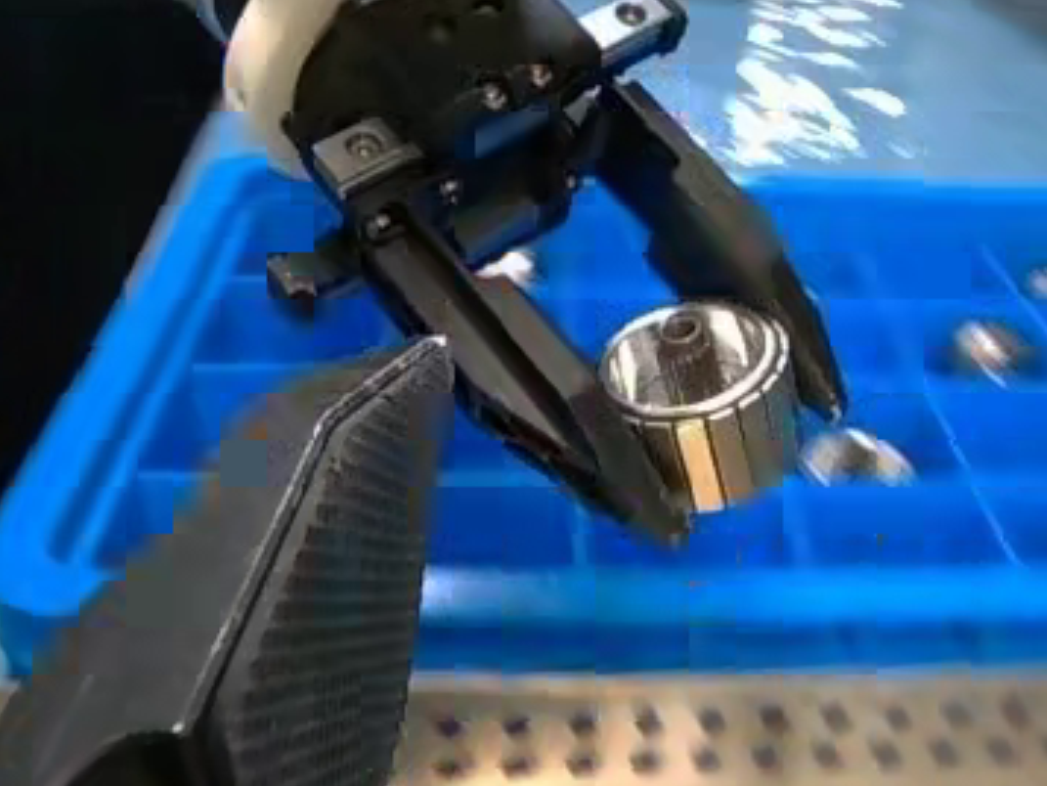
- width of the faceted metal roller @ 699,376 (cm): 3
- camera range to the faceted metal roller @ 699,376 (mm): 196
